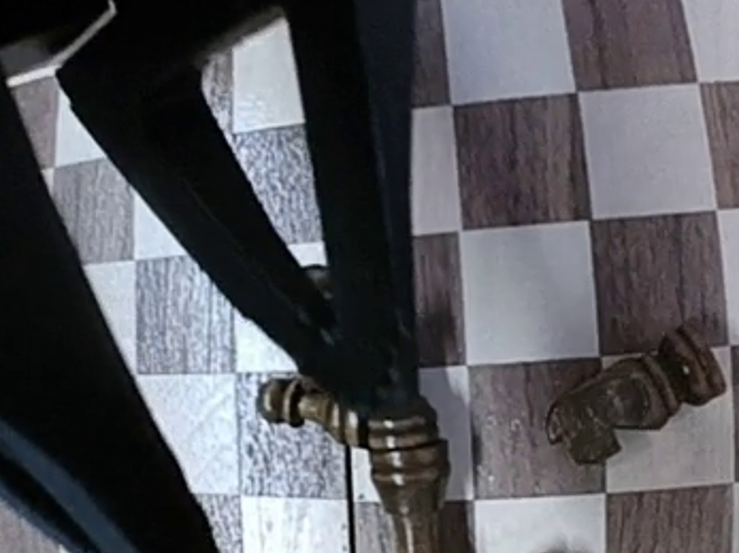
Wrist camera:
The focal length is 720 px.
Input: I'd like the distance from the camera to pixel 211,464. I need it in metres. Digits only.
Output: 0.17
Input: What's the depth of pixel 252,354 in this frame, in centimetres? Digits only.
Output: 17
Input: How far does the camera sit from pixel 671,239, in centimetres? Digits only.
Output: 15
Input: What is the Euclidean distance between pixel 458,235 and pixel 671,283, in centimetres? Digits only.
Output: 5
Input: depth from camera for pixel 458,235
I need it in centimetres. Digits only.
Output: 16
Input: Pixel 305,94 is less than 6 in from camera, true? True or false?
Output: true
